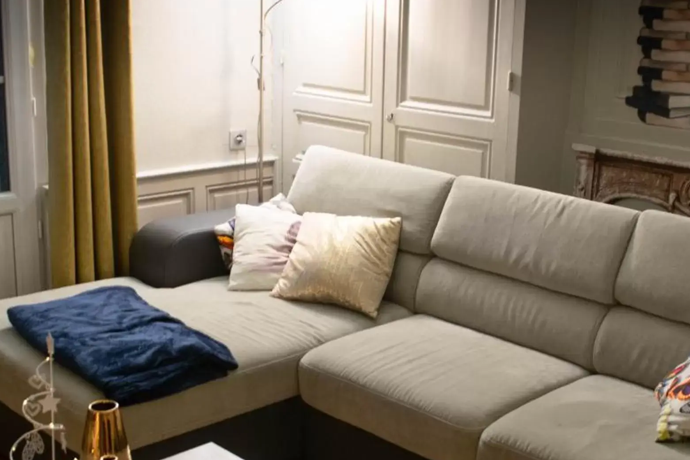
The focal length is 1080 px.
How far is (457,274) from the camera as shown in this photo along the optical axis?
369 cm

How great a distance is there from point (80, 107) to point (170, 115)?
2.01ft

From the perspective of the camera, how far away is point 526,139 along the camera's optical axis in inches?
165

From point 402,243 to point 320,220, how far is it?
304mm

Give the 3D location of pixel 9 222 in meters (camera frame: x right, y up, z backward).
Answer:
(-1.28, 0.03, -4.09)

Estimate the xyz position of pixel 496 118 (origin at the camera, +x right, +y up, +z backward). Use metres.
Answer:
(0.59, 0.43, -4.21)

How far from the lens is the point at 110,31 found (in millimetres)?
4080

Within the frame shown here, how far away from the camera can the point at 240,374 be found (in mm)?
3221

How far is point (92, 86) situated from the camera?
13.2ft

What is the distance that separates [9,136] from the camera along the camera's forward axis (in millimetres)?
4035

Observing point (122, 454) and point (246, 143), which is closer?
point (122, 454)

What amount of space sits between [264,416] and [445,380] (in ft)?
2.00

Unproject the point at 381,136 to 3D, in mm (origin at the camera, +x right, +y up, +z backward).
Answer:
(157, 399, -4644)

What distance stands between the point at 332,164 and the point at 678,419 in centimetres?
183

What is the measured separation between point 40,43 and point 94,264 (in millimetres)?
854

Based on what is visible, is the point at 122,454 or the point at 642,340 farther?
the point at 642,340

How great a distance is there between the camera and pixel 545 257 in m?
3.43

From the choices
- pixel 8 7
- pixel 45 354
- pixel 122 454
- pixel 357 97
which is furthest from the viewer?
pixel 357 97

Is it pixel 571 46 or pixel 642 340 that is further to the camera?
pixel 571 46

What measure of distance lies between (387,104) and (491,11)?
65 centimetres

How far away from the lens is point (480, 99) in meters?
4.26

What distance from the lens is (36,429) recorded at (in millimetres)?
2169

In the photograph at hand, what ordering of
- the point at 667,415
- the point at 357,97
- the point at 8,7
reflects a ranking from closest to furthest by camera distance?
the point at 667,415
the point at 8,7
the point at 357,97
